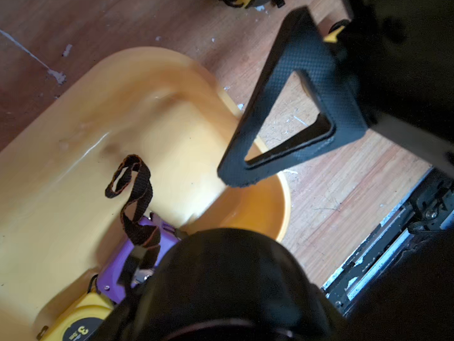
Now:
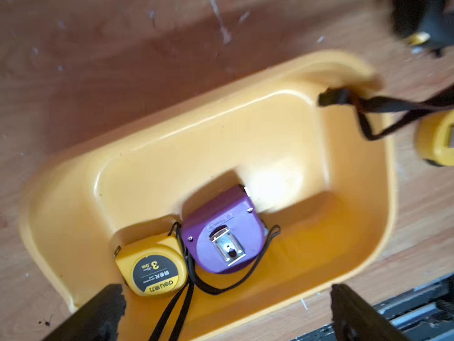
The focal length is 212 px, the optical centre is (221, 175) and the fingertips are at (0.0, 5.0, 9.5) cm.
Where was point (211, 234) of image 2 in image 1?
[120, 276]
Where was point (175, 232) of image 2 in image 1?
[94, 287]
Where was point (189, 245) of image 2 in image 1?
[108, 294]
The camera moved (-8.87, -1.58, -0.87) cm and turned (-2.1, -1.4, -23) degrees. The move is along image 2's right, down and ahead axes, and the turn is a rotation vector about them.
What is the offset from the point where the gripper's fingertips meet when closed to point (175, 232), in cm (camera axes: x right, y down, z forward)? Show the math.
Match in image 1: (94, 287)
Lens distortion: small
Corrected for the turn = (94, 287) rotated by (2.1, 1.4, 23) degrees = (72, 220)
Shift in x = 72 - 175 = -103 px
Pixels from centre = 72 - 221 = -149 px
Depth = (focal length * move right - pixels from centre * move ahead) / shift = (212 * (-8.87) - (-149) * (-0.87)) / (-103) = (-1880.44 - 129.63) / (-103) = -2010.07 / (-103) = 19.5 cm
Right of the camera: about -4.3 cm
Down from the camera: about 4.9 cm
From the fingertips = (right, down, depth) - fingertips = (-4.3, 4.9, 19.5) - (0.0, 5.0, 9.5) = (-4.3, -0.1, 10.0) cm
Between the fingers? no
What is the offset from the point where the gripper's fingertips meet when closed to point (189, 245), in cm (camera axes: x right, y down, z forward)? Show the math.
Match in image 1: (108, 294)
Lens distortion: small
Corrected for the turn = (108, 294) rotated by (2.1, 1.4, 23) degrees = (81, 232)
Shift in x = 81 - 189 = -108 px
Pixels from centre = 81 - 221 = -140 px
Depth = (focal length * move right - pixels from centre * move ahead) / shift = (212 * (-8.87) - (-140) * (-0.87)) / (-108) = (-1880.44 - 121.8) / (-108) = -2002.24 / (-108) = 18.5 cm
Right of the camera: about -2.8 cm
Down from the camera: about 5.7 cm
From the fingertips = (right, down, depth) - fingertips = (-2.8, 5.7, 18.5) - (0.0, 5.0, 9.5) = (-2.8, 0.7, 9.0) cm
Between the fingers? no
